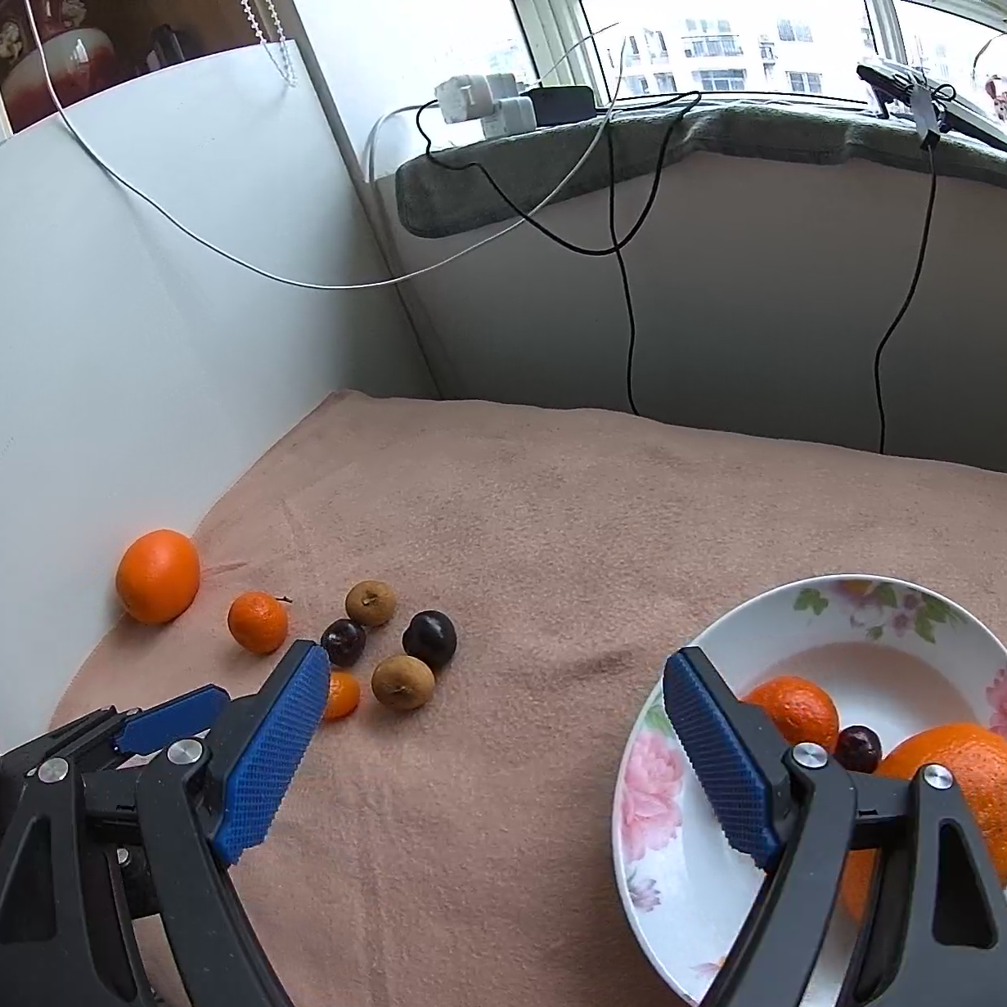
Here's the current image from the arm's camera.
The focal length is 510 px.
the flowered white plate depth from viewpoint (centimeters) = 14.7
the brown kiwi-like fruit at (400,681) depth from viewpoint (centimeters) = 21.4
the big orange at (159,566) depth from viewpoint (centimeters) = 30.6
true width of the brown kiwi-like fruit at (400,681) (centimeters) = 2.8
